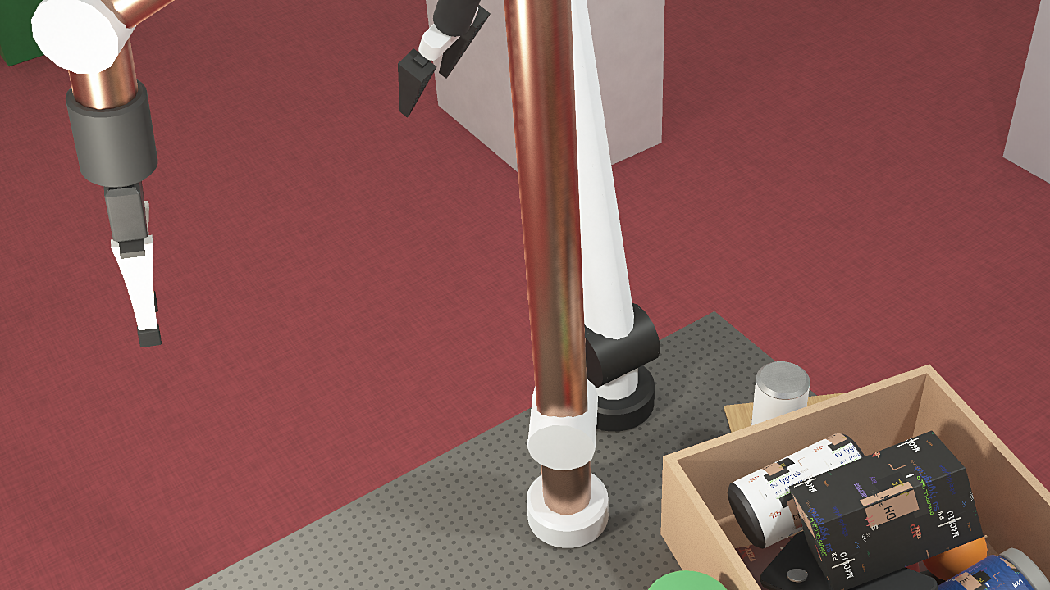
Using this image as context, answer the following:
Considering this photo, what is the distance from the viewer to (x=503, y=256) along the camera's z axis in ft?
9.71

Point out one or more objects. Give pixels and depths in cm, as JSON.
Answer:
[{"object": "coin", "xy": [797, 575], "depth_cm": 112.5}, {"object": "box", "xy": [887, 510], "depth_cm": 106.2}]

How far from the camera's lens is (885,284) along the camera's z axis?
9.221 ft

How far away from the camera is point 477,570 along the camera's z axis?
49.06 inches

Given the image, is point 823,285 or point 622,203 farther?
point 622,203

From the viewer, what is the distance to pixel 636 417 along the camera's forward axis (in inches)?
53.72

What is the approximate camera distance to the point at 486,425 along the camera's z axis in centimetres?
255.3

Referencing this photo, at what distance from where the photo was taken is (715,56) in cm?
358.8

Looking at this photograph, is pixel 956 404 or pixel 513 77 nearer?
pixel 513 77

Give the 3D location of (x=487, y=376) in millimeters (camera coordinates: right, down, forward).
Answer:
(-80, 175, 2660)

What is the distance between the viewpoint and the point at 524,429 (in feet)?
4.55

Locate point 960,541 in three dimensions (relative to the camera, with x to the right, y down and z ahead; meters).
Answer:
(0.381, 0.216, 1.084)

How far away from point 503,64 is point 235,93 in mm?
961

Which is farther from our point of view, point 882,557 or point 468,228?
point 468,228

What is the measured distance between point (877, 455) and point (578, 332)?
292 millimetres

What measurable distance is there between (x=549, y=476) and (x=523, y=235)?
0.29 meters

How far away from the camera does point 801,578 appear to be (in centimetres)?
112.1

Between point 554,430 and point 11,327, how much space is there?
82.73 inches
